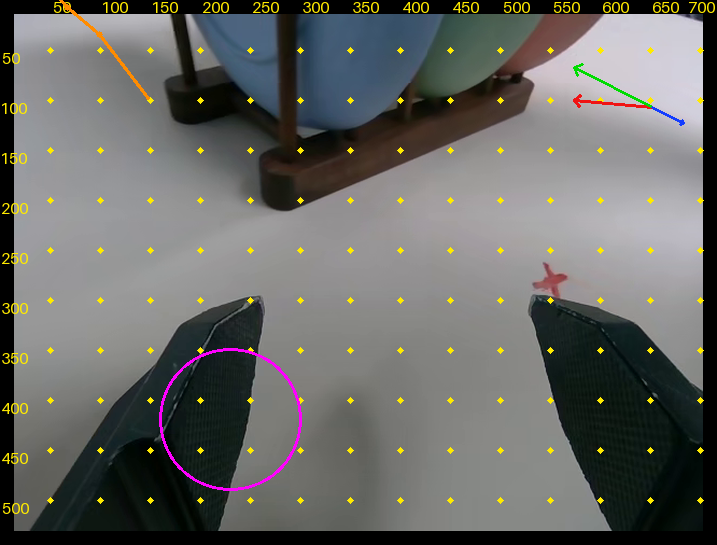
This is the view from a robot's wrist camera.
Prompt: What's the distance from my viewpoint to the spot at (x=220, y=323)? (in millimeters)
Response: 77

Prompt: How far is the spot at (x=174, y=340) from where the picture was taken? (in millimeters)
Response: 72

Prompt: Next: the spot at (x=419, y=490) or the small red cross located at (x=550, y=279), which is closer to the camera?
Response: spot at (x=419, y=490)

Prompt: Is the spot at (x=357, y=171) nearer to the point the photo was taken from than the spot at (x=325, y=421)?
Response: no

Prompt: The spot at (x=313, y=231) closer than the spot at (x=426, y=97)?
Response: yes

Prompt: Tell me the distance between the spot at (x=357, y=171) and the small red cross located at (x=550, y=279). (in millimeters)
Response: 105

